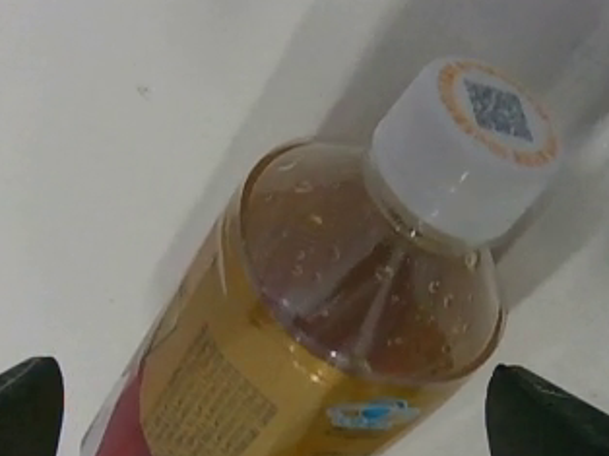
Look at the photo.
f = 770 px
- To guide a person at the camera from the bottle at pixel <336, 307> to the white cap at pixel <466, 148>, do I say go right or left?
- right
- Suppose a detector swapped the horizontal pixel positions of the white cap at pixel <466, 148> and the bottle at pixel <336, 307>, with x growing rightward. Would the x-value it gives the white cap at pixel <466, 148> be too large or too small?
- too small
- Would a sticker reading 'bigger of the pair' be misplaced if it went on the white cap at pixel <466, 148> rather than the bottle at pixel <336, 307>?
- yes
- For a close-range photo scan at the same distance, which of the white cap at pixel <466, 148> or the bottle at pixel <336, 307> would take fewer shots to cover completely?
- the white cap
